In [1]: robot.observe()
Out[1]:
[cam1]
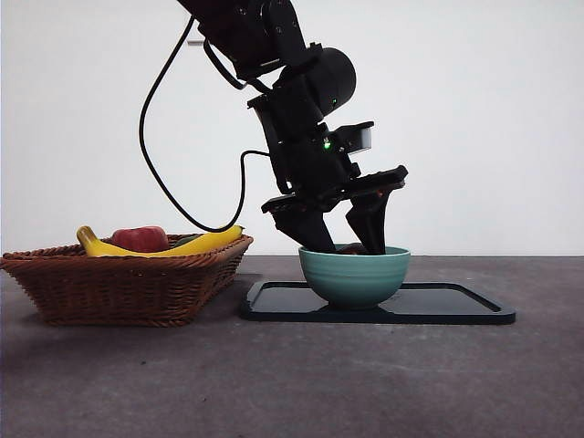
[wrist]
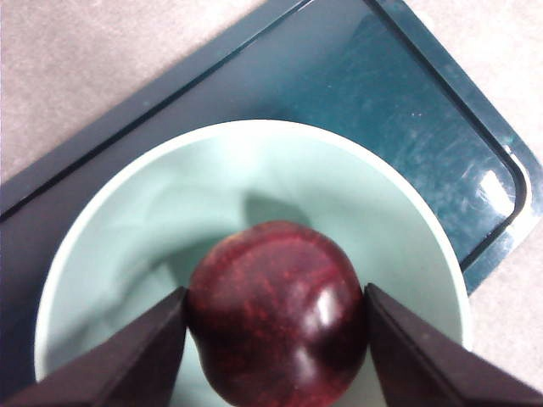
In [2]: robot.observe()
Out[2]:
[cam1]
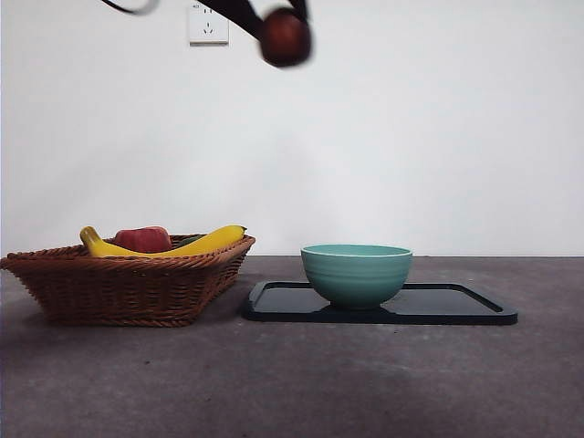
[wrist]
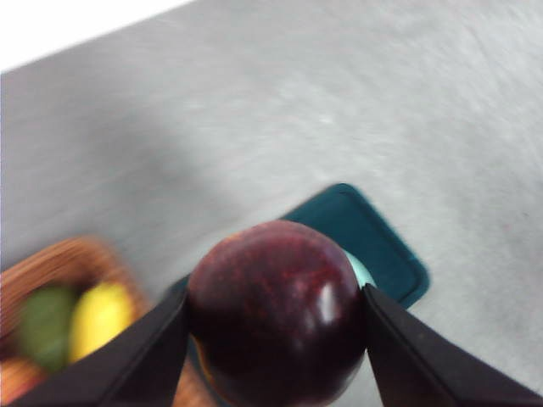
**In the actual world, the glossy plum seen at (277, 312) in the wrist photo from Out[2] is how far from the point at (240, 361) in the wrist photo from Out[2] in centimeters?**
1.7

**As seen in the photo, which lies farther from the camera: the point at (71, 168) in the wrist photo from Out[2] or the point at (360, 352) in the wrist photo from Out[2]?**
point at (71, 168) in the wrist photo from Out[2]

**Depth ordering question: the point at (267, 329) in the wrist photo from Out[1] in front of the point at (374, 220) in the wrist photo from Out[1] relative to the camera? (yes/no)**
Yes

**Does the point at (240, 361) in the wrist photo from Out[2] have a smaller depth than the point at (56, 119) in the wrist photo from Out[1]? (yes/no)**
Yes

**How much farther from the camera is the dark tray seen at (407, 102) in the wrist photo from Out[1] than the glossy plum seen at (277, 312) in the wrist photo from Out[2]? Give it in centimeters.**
8.9

